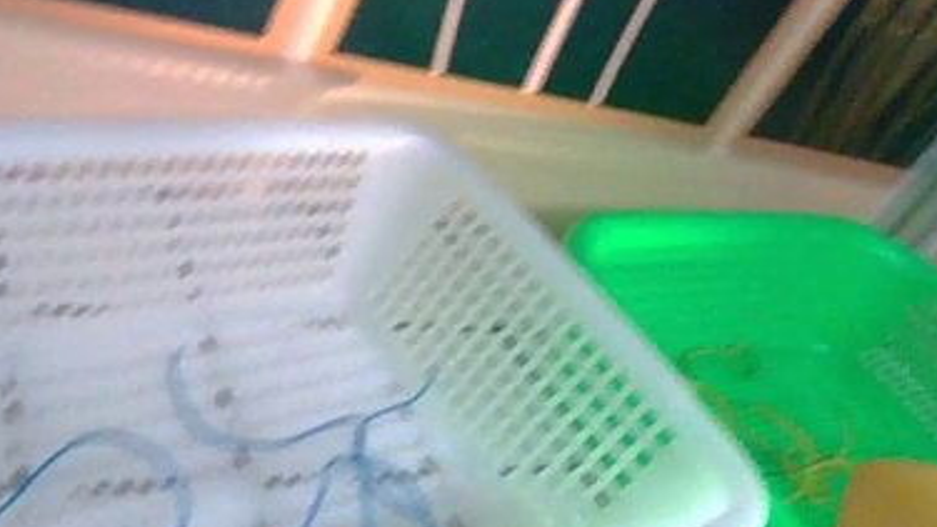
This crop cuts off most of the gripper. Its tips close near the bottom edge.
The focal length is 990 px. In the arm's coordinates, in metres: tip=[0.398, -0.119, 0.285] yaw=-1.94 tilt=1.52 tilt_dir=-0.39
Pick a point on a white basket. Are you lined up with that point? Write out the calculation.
White basket: pixel (538, 345)
Where the gripper would land if lowered vertically: below the image
Error right in the image ≈ 0.186 m
Error up in the image ≈ 0.309 m
Image right, in the arm's axes = (cos(yaw), sin(yaw)) = (cos(-1.94), sin(-1.94)) = (-0.361, -0.933)
Image up, in the arm's axes = (-sin(yaw), cos(yaw)) = (0.933, -0.361)
Move = error right × image right + error up × image up = 0.186 × (-0.361, -0.933) + 0.309 × (0.933, -0.361) = (0.221, -0.285) m
New position = tip + move = (0.398, -0.119) + (0.221, -0.285) = (0.619, -0.404) m
Distance to move = √(0.221² + (-0.285)²) = 0.361 m
Lined up (within 0.02 m)? 0.361 ≥ 0.02, so no
